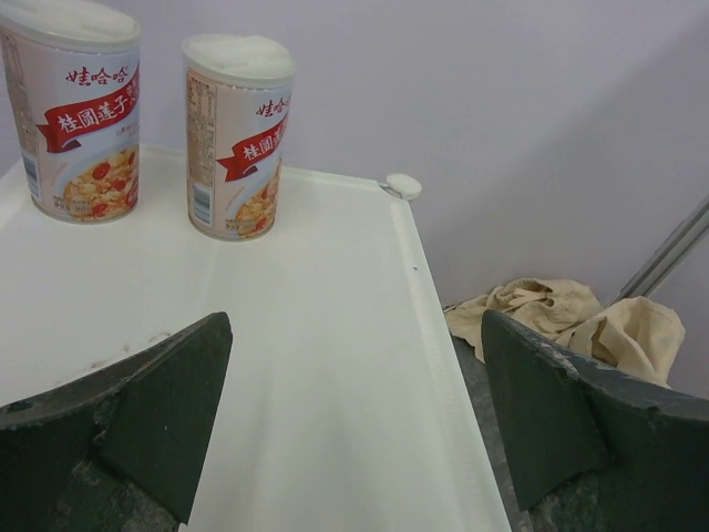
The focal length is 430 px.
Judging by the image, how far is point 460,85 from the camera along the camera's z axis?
19.97 inches

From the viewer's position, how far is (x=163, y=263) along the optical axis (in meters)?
0.278

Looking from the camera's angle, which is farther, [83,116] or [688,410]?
[83,116]

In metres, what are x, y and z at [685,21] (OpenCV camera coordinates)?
(0.378, -0.284, 0.500)

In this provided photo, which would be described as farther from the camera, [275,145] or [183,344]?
[275,145]

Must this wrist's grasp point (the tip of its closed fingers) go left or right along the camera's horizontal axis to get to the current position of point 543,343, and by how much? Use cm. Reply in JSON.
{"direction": "right", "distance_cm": 4.9}

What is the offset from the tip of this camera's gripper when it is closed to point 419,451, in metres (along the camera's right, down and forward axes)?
(0.032, 0.075, 0.069)

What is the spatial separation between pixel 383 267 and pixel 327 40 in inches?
11.05

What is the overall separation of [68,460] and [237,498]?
5.44 inches

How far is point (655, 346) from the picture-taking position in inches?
24.81

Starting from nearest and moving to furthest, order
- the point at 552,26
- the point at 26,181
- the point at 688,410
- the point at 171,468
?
the point at 688,410 → the point at 171,468 → the point at 26,181 → the point at 552,26

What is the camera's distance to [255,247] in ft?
1.019

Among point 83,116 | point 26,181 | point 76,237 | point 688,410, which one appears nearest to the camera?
point 688,410

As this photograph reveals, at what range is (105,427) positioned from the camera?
75 mm

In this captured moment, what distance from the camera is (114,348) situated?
0.223 metres

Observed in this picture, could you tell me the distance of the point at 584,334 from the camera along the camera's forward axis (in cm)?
65.8

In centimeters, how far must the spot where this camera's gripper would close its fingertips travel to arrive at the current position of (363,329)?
12.7

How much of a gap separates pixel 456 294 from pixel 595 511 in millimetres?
685

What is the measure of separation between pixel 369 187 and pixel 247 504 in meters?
0.283

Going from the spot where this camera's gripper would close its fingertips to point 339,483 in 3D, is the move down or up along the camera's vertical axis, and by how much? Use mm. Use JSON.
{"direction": "down", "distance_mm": 82}

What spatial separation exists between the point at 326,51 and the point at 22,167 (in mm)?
305

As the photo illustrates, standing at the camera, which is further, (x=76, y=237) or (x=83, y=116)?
(x=76, y=237)

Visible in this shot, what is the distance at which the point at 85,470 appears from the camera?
0.230ft

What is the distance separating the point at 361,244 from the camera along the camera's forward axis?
338 mm

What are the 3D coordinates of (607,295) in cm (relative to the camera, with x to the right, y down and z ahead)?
(47.9, 5.9, 83.5)

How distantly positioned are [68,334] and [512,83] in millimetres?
510

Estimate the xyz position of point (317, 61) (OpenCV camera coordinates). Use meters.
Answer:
(-0.048, -0.223, 0.470)
